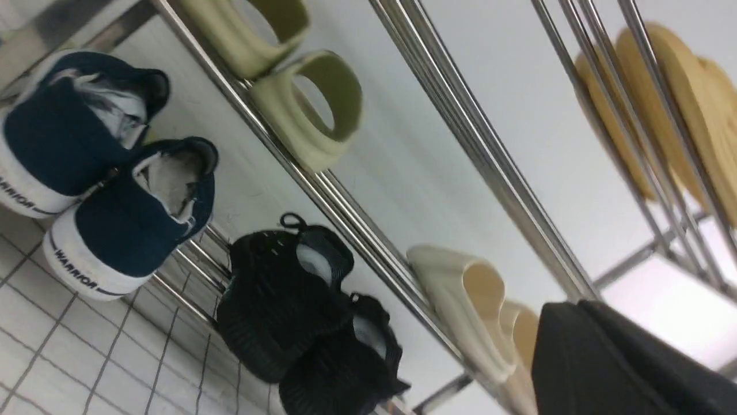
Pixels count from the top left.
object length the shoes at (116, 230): 6 in.
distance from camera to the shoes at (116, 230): 13 in.
